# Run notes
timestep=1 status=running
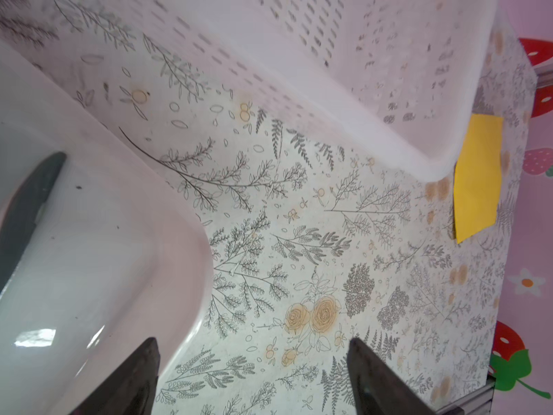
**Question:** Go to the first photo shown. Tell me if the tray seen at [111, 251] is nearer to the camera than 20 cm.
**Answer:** Yes

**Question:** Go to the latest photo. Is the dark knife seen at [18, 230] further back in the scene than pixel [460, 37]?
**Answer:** No

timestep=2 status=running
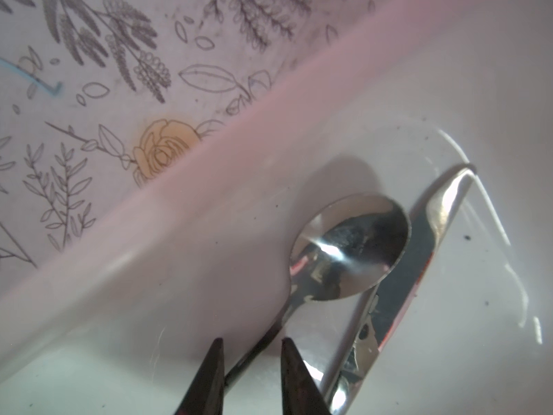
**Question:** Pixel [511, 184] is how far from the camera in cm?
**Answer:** 10.7 cm

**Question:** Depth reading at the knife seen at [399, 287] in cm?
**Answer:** 10.3 cm

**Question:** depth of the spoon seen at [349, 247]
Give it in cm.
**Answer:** 9.1 cm

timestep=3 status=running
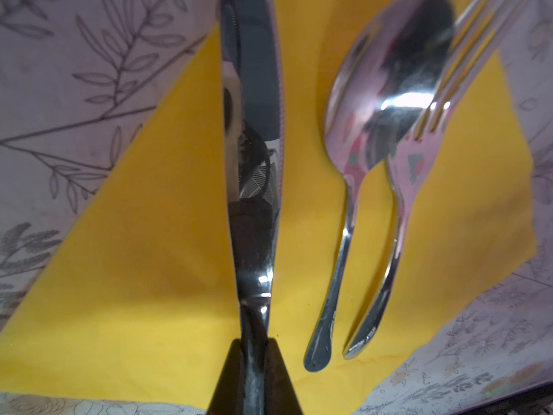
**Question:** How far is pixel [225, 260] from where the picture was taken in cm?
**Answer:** 9.0 cm

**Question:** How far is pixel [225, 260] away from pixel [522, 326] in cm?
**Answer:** 26.3 cm

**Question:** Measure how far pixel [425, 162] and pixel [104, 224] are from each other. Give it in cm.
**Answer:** 11.8 cm

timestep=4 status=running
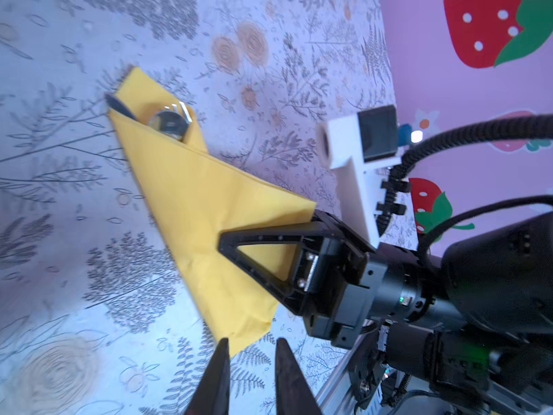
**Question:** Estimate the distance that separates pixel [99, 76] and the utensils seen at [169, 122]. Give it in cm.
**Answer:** 4.7 cm

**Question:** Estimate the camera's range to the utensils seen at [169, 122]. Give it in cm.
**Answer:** 16.1 cm

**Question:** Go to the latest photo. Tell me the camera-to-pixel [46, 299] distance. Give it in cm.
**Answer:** 11.4 cm

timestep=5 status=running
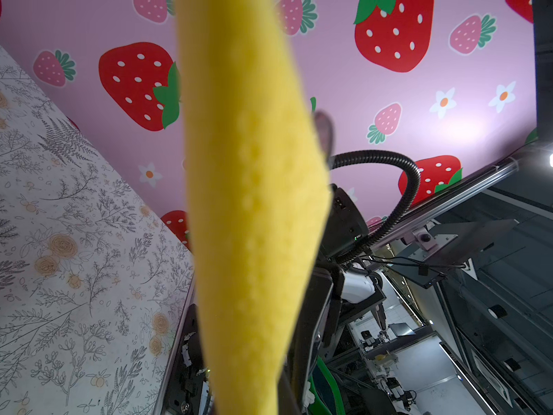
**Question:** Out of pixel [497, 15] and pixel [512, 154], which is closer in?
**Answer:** Pixel [497, 15]

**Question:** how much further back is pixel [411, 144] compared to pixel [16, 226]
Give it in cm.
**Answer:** 36.6 cm

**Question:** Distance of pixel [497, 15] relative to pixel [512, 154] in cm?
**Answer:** 32.6 cm

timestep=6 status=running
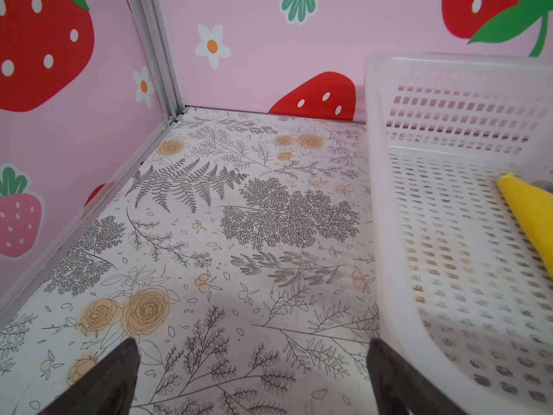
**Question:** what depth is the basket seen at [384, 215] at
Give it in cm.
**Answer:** 12.3 cm

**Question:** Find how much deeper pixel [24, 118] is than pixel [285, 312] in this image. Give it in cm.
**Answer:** 3.2 cm

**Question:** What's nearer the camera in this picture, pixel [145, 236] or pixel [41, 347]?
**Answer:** Pixel [41, 347]

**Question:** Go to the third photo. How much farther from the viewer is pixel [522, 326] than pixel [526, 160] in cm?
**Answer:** 9.4 cm

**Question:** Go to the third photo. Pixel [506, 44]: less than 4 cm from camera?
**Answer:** No

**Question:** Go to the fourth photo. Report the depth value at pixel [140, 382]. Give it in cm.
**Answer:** 14.4 cm

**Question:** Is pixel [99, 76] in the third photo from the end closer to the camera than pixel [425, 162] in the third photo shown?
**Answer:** No

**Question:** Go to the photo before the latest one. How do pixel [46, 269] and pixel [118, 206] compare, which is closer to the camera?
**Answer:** Pixel [46, 269]

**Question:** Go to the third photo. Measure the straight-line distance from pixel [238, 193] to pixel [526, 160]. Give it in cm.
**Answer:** 13.1 cm

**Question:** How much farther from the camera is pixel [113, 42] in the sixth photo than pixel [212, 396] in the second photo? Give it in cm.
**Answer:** 26.6 cm

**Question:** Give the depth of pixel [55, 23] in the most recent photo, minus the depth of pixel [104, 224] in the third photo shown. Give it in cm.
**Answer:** 17.9 cm

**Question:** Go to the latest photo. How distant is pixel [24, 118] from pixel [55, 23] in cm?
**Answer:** 11.1 cm

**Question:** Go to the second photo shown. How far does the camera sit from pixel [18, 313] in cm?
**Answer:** 8.0 cm

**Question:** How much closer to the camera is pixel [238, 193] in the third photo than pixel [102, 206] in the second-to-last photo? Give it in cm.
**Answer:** 35.9 cm

